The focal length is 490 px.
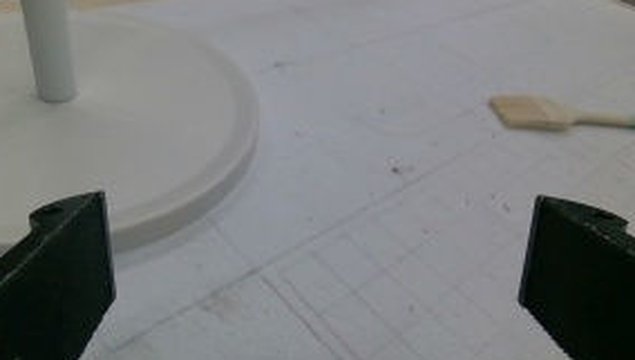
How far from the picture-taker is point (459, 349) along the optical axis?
18.7cm

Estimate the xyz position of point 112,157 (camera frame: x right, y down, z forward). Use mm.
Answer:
(-93, -10, 212)

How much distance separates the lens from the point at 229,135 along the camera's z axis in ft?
0.80

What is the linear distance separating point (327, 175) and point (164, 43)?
141mm

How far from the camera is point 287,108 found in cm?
29.2

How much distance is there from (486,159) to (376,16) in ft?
0.65

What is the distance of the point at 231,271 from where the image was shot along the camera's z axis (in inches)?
7.52

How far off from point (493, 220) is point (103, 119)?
199 mm

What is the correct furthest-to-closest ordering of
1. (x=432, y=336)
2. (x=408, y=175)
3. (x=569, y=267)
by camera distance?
(x=408, y=175) > (x=432, y=336) > (x=569, y=267)

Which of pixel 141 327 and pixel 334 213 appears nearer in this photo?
pixel 141 327

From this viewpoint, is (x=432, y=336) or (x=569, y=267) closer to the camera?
(x=569, y=267)

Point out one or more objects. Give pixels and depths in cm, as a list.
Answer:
- brush (577,117): 35.0 cm

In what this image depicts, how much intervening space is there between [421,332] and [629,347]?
119 millimetres

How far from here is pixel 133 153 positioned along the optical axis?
217 mm

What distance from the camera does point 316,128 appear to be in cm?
28.1

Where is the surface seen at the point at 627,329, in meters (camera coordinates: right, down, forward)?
(0.045, 0.022, 0.075)

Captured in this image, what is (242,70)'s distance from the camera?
296 mm

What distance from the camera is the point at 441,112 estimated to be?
32.3 centimetres
